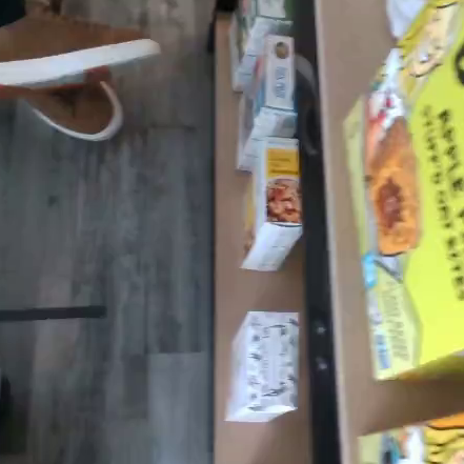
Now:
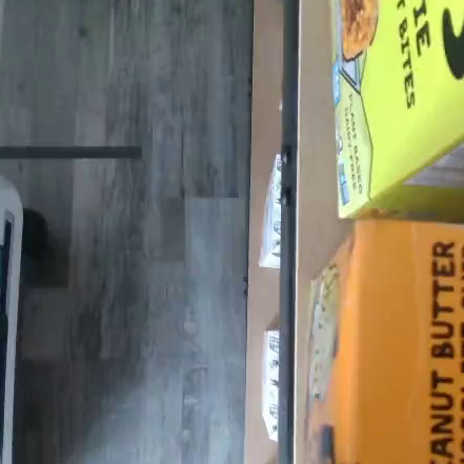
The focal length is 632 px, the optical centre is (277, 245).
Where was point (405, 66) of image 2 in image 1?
[455, 270]
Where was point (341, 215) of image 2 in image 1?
[379, 377]
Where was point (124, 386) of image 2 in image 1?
out of view
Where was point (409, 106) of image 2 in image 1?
[461, 299]
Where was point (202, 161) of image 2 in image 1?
[166, 318]
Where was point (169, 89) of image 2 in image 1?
[135, 251]
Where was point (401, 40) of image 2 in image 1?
[449, 251]
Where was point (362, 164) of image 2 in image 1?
[408, 337]
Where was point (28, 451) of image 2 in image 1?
out of view
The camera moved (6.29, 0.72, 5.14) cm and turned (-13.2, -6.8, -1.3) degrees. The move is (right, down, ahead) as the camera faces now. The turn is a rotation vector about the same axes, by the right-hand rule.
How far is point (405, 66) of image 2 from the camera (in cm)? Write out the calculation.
Same point in image 1: (455, 270)
Lens distortion: small
Without the rotation = (455, 270) rotated by (13.2, 6.8, 1.3) degrees = (544, 126)
Parallax in x = 544 - 405 = 139 px
Pixels from centre = 544 - 277 = 267 px
Depth = (focal length * move right - pixels from centre * move ahead) / parallax = (632 * 6.29 - 267 * 5.14) / 139 = (3975.28 - 1372.38) / 139 = 2602.9 / 139 = 18.7 cm
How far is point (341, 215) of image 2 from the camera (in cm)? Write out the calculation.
Same point in image 1: (379, 377)
Lens distortion: small
Without the rotation = (379, 377) rotated by (13.2, 6.8, 1.3) degrees = (454, 234)
Parallax in x = 454 - 341 = 113 px
Pixels from centre = 454 - 277 = 177 px
Depth = (focal length * move right - pixels from centre * move ahead) / parallax = (632 * 6.29 - 177 * 5.14) / 113 = (3975.28 - 909.78) / 113 = 3065.5 / 113 = 27.1 cm
